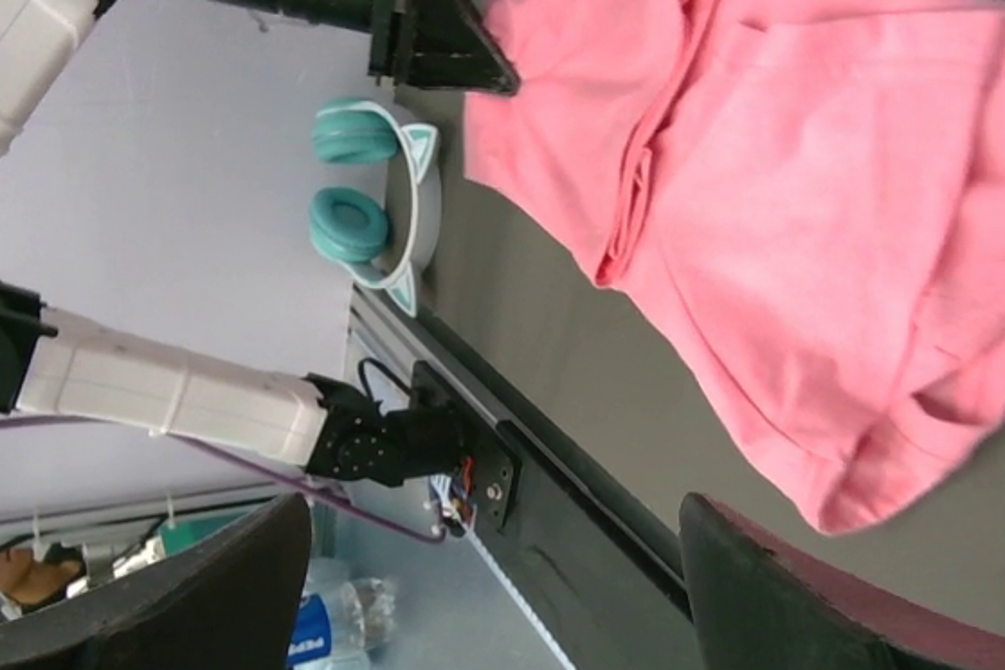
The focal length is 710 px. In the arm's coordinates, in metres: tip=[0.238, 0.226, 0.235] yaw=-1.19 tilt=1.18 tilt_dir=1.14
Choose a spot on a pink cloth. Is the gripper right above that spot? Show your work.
Pink cloth: pixel (825, 170)
Spot straight below the gripper: (979, 427)
Gap right in the image ≈ -0.069 m
Gap up in the image ≈ 0.103 m
Image right, in the arm's axes = (cos(yaw), sin(yaw)) = (cos(-1.19), sin(-1.19)) = (0.372, -0.928)
Image up, in the arm's axes = (-sin(yaw), cos(yaw)) = (0.928, 0.372)
Move = gap right × image right + gap up × image up = -0.069 × (0.372, -0.928) + 0.103 × (0.928, 0.372) = (0.070, 0.102) m
Goal = tip + move = (0.238, 0.226) + (0.070, 0.102) = (0.308, 0.328) m
Length of the move = √(0.070² + 0.102²) = 0.124 m
Lined up (within 0.02 m)? 0.124 ≥ 0.02, so no
